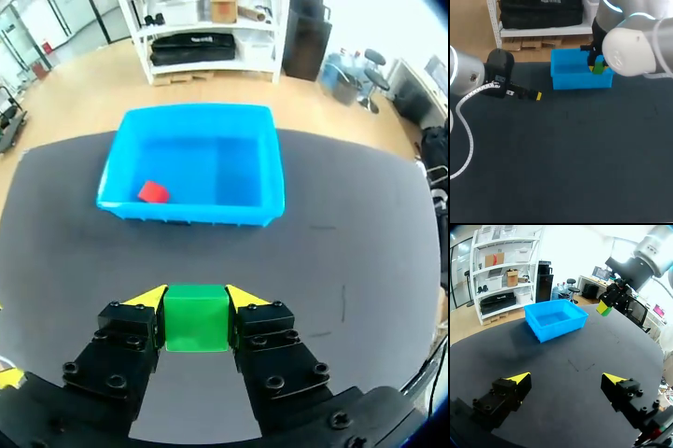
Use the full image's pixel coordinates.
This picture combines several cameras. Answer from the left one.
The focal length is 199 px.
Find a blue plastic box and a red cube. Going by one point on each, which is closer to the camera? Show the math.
Blue plastic box: at (190, 208), depth ≈ 21.4 cm
Red cube: at (153, 193), depth ≈ 26.6 cm
Depths: 21.4 < 26.6
Answer: blue plastic box
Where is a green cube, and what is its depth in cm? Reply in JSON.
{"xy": [196, 322], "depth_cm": 9.1}
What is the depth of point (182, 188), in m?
0.297
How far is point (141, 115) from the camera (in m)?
0.269
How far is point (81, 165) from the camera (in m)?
0.341
